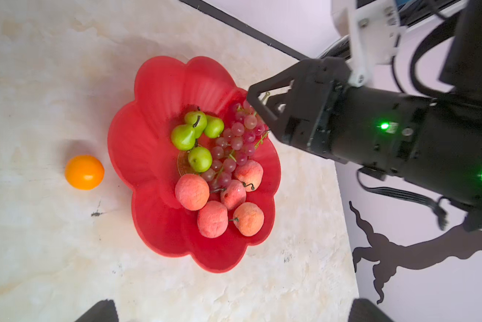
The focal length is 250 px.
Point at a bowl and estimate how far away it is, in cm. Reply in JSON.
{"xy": [172, 84], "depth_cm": 30.5}
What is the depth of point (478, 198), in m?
0.15
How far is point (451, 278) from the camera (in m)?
0.54
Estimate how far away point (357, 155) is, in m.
0.19
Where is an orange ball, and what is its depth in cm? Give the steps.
Pixel: (83, 169)
Edges: (84, 155), (84, 189)
Size in pixels = 189 - 155 = 34 px
Physical size ≈ 3.1 cm
Distance from the camera = focal length × physical size / size in pixels = 250 × 3.1 / 34 = 22.8 cm
